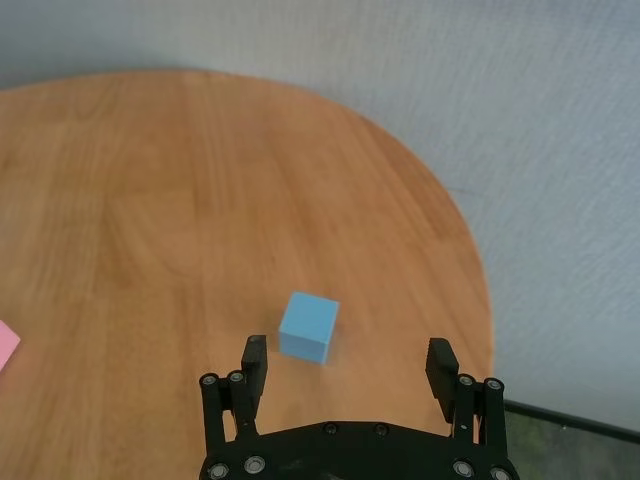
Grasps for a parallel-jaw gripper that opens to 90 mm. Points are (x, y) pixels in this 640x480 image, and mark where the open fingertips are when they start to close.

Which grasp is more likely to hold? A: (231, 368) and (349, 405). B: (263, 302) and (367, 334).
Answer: B

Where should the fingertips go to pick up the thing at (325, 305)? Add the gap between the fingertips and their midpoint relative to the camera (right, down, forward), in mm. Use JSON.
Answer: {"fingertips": [[270, 323], [347, 346]], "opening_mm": 54, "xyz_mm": [-8, 61, 260]}

